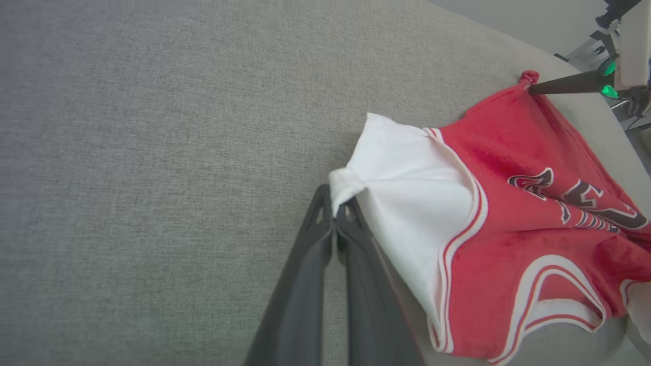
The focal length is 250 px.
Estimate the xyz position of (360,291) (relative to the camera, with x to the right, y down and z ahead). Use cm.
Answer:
(0.9, 3.0, 6.3)

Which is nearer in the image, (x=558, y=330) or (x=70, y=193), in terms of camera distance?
(x=70, y=193)

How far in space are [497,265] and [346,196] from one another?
0.580ft

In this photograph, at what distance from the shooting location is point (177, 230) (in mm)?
138

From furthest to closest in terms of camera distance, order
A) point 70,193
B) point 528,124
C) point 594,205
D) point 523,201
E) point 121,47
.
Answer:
point 528,124, point 594,205, point 523,201, point 121,47, point 70,193

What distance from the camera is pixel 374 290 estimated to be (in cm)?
6.2

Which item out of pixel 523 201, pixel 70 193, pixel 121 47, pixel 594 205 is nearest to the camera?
pixel 70 193

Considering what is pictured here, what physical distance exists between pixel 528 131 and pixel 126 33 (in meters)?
0.395

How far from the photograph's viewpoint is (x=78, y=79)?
0.147m

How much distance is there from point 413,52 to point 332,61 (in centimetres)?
10.6

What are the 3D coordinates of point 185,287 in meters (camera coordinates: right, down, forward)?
(-0.076, 0.063, 0.132)

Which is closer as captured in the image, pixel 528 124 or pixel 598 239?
pixel 598 239

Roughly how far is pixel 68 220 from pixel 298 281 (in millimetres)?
142

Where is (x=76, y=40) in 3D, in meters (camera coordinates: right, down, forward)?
(-0.166, -0.088, 0.155)

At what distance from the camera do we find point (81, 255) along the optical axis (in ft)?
0.397

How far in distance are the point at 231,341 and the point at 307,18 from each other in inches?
10.26

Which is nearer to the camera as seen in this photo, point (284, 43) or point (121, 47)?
point (121, 47)

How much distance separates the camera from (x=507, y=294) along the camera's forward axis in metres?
0.187

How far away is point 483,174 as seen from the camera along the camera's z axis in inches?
7.98

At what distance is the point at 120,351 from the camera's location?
4.56 inches

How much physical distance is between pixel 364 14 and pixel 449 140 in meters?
0.168

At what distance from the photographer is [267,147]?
0.171 meters

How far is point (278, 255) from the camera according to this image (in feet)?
0.497
